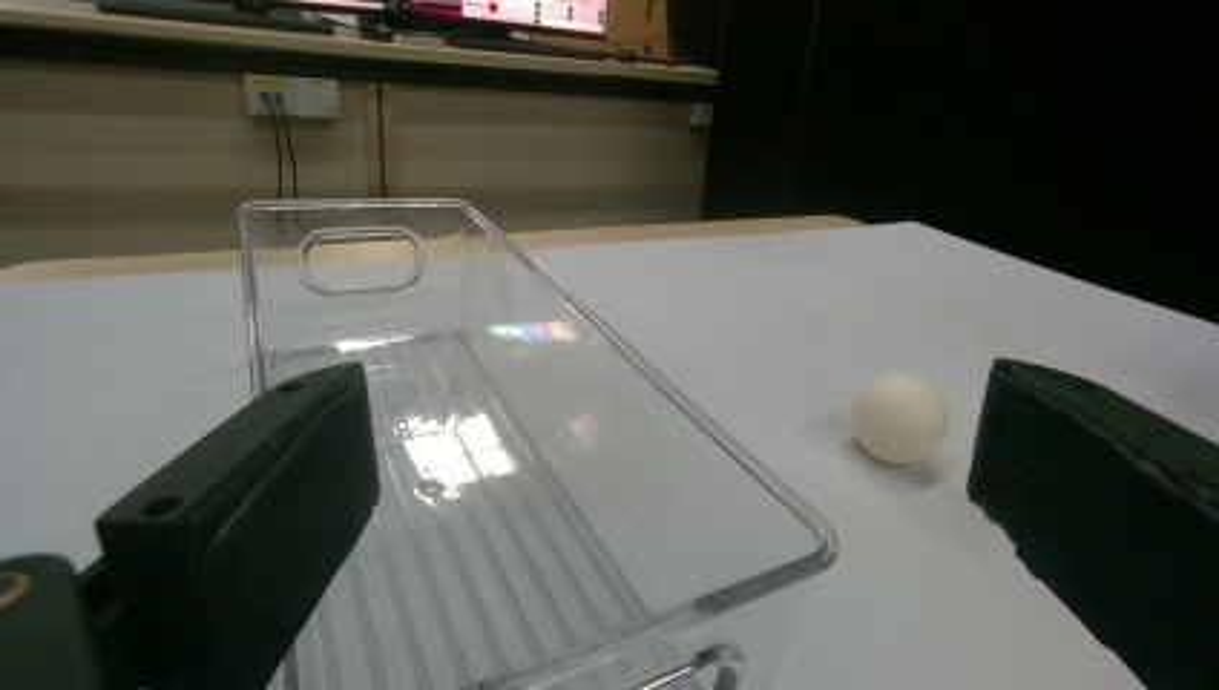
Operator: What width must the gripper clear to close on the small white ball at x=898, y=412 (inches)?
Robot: 1.5 inches
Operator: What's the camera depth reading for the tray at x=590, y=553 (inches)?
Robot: 8.4 inches
